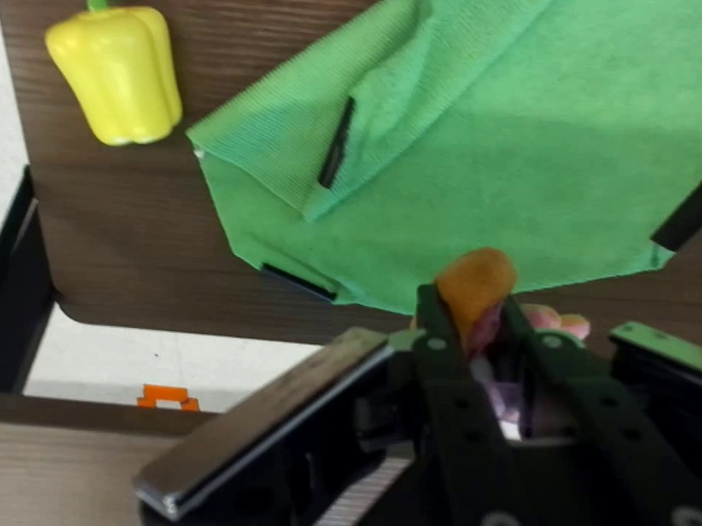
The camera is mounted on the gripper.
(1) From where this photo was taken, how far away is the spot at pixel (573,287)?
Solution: 0.318 m
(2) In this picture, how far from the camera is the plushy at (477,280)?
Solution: 0.158 m
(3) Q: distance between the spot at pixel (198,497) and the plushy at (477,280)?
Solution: 0.101 m
